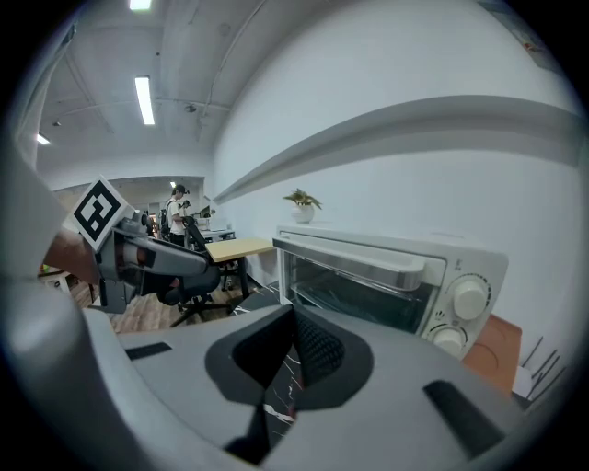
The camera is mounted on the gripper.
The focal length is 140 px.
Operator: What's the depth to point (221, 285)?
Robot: 185.3cm
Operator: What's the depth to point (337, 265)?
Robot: 17.2cm
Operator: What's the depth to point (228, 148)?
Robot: 191.0cm
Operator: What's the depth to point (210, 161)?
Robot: 315.0cm
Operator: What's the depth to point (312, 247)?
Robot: 21.1cm
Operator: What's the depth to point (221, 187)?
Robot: 236.6cm
